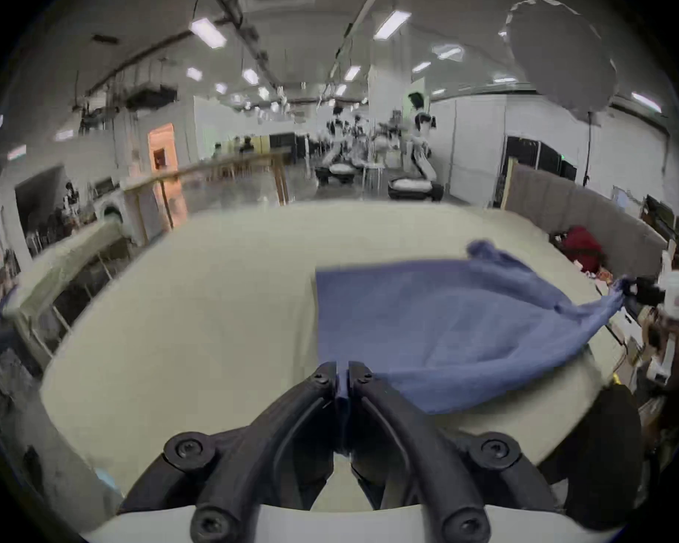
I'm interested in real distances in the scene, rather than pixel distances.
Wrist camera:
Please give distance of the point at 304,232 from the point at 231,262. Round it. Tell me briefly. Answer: ~27 cm
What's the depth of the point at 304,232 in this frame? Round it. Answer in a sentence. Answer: It's roughly 70 cm from the lens.
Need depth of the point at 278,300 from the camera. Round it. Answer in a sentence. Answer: Its depth is about 40 cm.
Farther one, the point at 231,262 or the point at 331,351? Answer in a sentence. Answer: The farther one is the point at 231,262.
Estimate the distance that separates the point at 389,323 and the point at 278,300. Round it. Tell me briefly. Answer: Approximately 22 cm.
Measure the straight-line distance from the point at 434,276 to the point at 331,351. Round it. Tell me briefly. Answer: About 29 cm apart.
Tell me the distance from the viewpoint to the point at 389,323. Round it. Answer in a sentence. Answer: The point at 389,323 sits about 34 cm away.
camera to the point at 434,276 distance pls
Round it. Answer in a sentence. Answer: It's about 44 cm away.
